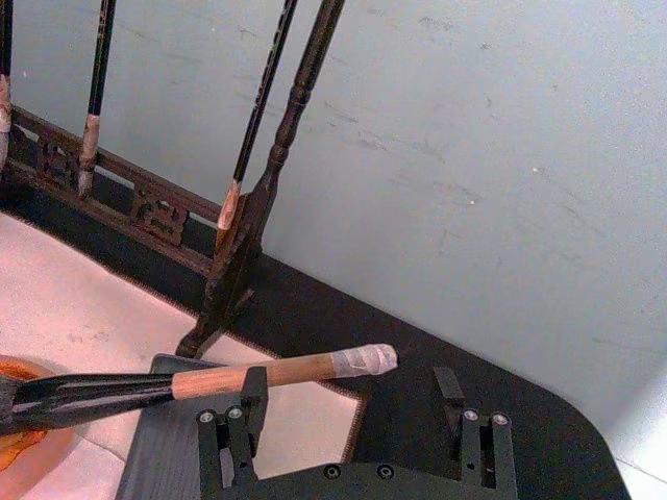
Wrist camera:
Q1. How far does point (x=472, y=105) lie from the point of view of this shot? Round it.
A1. Roughly 38 cm.

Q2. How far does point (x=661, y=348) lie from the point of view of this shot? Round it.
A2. Roughly 41 cm.

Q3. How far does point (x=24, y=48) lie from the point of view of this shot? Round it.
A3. Roughly 49 cm.

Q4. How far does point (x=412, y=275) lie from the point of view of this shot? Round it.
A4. Roughly 45 cm.

